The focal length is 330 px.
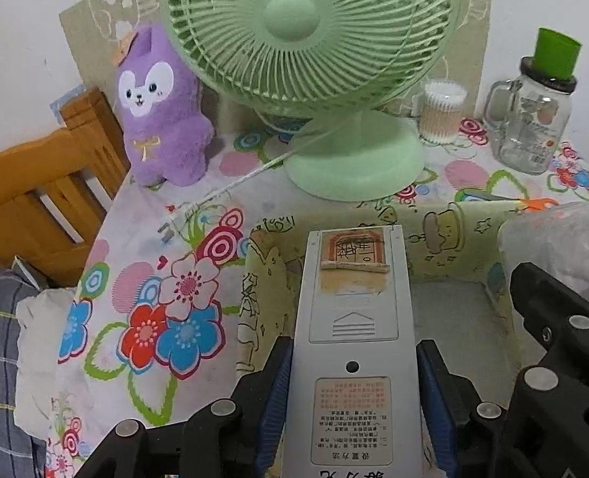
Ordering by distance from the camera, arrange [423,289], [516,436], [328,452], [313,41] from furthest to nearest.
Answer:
[423,289] > [313,41] > [328,452] > [516,436]

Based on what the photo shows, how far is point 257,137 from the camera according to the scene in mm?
463

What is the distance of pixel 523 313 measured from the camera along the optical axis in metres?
0.090

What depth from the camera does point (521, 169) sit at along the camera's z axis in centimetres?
33.8

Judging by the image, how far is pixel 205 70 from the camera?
0.791 ft

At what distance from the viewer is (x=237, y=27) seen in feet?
0.608

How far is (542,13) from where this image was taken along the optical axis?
28.1 cm

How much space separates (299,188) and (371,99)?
154 mm

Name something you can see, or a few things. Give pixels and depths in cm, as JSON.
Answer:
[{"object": "yellow fabric bin", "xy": [462, 229], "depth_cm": 21.3}]

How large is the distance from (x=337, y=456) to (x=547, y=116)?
1.266ft

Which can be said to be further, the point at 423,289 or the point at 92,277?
the point at 92,277

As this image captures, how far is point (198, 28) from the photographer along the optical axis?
0.195 meters

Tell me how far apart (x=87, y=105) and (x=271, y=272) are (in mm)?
407

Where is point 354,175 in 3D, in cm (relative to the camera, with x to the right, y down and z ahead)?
(6.5, -7.0, 35.5)

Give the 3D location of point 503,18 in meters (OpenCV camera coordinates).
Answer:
(0.262, -0.310, 0.307)

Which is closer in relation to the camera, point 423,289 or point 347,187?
point 423,289

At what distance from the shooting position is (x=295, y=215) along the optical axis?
0.712 ft
